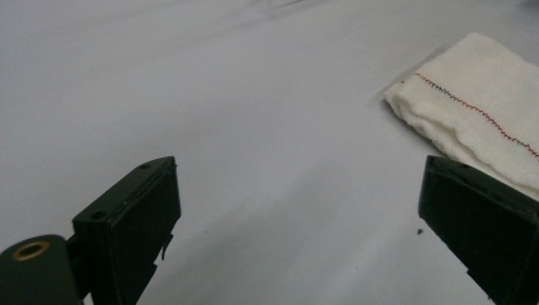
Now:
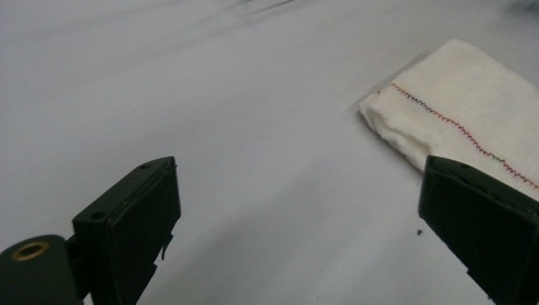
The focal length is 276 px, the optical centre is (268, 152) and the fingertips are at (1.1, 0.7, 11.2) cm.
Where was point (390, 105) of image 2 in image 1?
[416, 93]
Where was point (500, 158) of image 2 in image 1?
[524, 143]
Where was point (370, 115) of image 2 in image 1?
[396, 102]
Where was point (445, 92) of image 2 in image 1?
[468, 81]
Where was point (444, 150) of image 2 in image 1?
[470, 135]
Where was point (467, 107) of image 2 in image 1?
[489, 95]
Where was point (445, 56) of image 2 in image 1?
[466, 48]
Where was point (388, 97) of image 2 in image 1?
[413, 85]
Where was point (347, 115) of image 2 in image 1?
[372, 103]
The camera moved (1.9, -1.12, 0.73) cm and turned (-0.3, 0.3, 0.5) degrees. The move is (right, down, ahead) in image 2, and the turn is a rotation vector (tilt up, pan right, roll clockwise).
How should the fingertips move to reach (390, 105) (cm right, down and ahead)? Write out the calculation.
Match in image 1: (416, 93)
Lens distortion: small
With the camera's turn undone = (416, 93) rotated by (0.3, -0.3, -0.5) degrees = (414, 90)
Parallax in x = 414 - 390 = 24 px
Pixels from centre = 414 - 268 = 146 px
Depth = (focal length * move right - pixels from centre * move ahead) / parallax = (276 * 1.9 - 146 * 0.73) / 24 = (524.4 - 106.58) / 24 = 417.82 / 24 = 17.4 cm
Right of the camera = (x - centre x) * depth / focal length = (390 - 268) * 17.4 / 276 = 7.7 cm
Down from the camera = (y - centre y) * depth / focal length = (105 - 152) * 17.4 / 276 = -3.0 cm
From the fingertips = (right, down, depth) - fingertips = (7.7, -3.0, 17.4) - (1.1, 0.7, 11.2) = (6.6, -3.7, 6.2) cm
Would the fingertips close on that exact spot? no
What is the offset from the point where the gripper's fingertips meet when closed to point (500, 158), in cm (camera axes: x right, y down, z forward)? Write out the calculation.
Match in image 1: (524, 143)
Lens distortion: small
With the camera's turn undone = (524, 143) rotated by (0.3, -0.3, -0.5) degrees = (521, 139)
Parallax in x = 521 - 500 = 21 px
Pixels from centre = 521 - 268 = 253 px
Depth = (focal length * move right - pixels from centre * move ahead) / parallax = (276 * 1.9 - 253 * 0.73) / 21 = (524.4 - 184.69) / 21 = 339.71 / 21 = 16.2 cm
Right of the camera ≈ 13.8 cm
Down from the camera ≈ 0.4 cm
From the fingertips = (right, down, depth) - fingertips = (13.8, 0.4, 16.2) - (1.1, 0.7, 11.2) = (12.7, -0.3, 5.0) cm
Would the fingertips close on that exact spot? no
